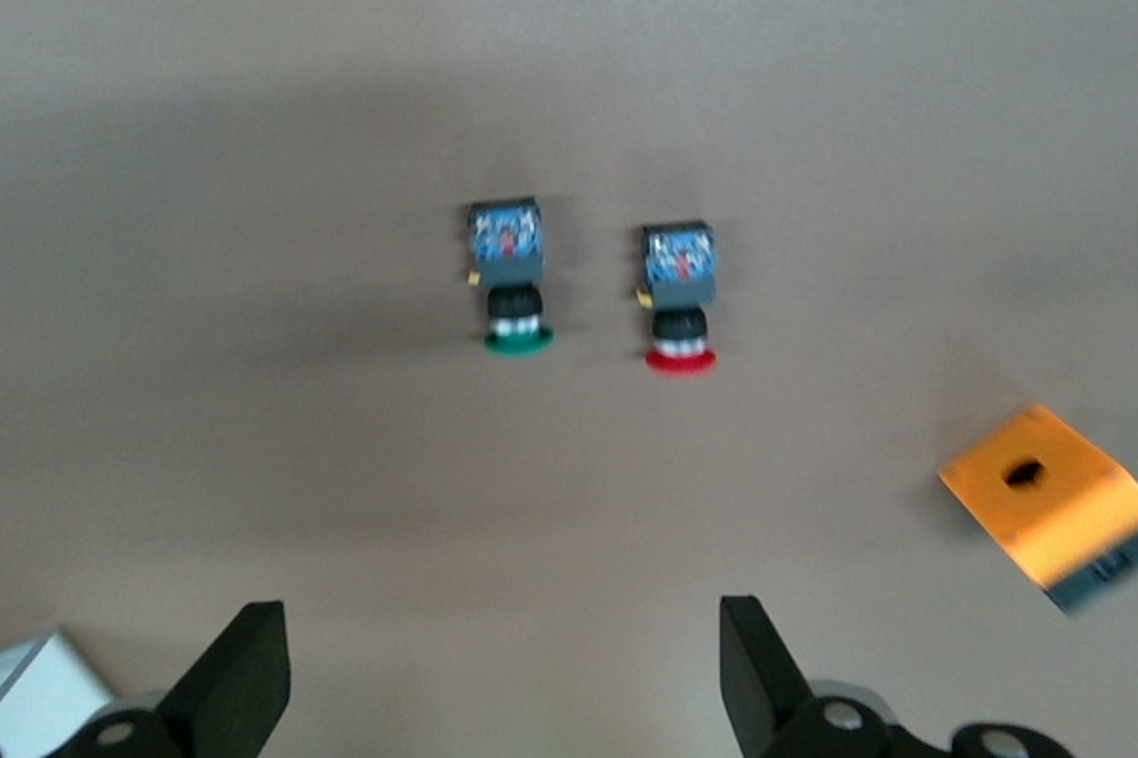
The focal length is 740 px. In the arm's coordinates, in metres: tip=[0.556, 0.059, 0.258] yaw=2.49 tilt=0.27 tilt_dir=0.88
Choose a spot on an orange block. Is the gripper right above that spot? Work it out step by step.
Orange block: pixel (1051, 506)
Going straight down, the gripper lands at: (532, 284)
Error right in the image ~ 0.273 m
Error up in the image ~ -0.111 m
Image right, in the arm's axes = (cos(yaw), sin(yaw)) = (cos(2.49), sin(2.49)) = (-0.795, 0.606)
Image up, in the arm's axes = (-sin(yaw), cos(yaw)) = (-0.606, -0.795)
Move = error right * image right + error up * image up = 0.273 * (-0.795, 0.606) + (-0.111) * (-0.606, -0.795) = (-0.150, 0.254) m
New position = tip + move = (0.556, 0.059) + (-0.150, 0.254) = (0.406, 0.313) m
Length of the move = sqrt((-0.150)**2 + 0.254**2) = 0.295 m
Lined up (within 0.02 m)? 0.295 >= 0.02, so no
